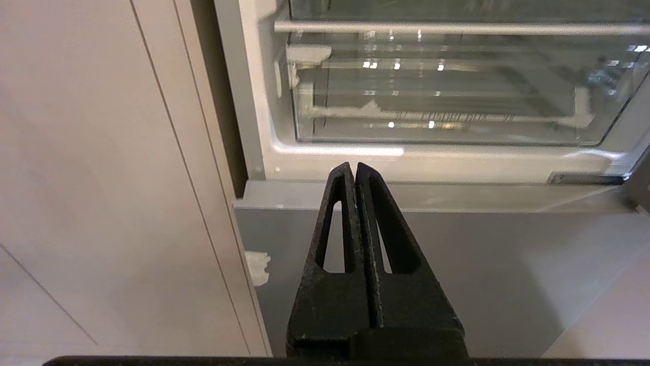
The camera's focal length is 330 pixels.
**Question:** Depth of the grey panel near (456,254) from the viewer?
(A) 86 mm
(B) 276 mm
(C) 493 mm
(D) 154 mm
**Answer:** (C)

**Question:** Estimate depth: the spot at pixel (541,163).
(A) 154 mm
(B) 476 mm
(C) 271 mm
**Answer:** (B)

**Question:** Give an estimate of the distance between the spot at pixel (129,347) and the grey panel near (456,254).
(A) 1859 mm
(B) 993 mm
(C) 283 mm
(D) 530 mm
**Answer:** (B)

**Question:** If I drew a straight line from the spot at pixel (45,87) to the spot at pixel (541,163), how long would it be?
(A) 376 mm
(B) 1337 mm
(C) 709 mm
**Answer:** (C)

